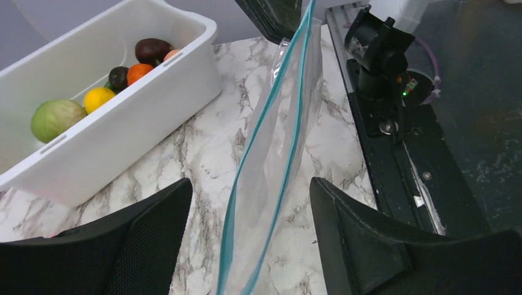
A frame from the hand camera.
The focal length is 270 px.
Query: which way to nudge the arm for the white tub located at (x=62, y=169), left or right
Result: left
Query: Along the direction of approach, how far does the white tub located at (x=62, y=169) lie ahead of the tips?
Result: approximately 6.0 in
